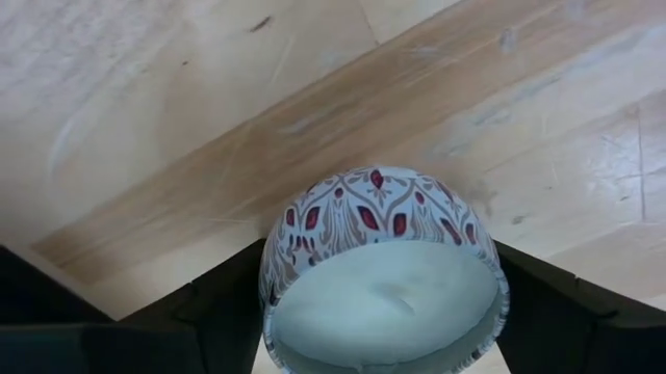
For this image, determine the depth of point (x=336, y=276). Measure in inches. 3.1 inches
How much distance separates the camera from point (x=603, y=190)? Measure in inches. 4.1 inches
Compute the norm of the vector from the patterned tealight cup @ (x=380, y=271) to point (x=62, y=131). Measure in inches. 3.5 inches
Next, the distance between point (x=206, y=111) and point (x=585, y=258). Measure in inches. 5.3 inches
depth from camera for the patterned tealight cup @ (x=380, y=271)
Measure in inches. 3.1 inches
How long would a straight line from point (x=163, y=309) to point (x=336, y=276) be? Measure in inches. 1.4 inches
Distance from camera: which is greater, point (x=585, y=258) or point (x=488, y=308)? Point (x=585, y=258)
